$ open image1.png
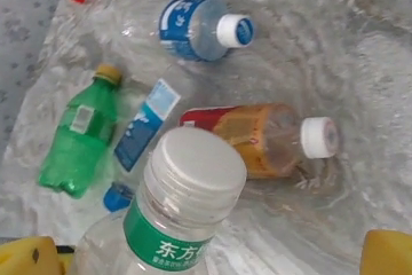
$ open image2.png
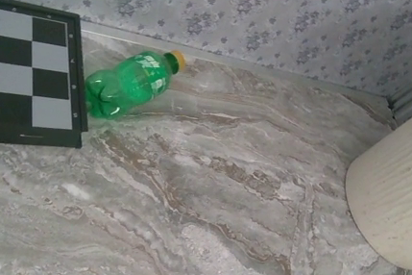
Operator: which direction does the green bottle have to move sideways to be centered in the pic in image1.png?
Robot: Right.
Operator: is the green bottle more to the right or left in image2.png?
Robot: Left.
